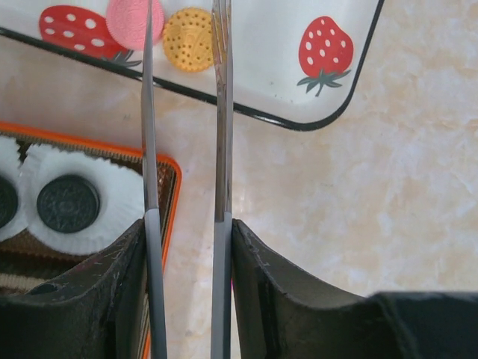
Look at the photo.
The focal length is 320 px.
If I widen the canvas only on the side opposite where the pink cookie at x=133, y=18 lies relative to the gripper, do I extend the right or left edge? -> Right.
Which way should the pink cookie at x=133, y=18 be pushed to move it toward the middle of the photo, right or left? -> Right.
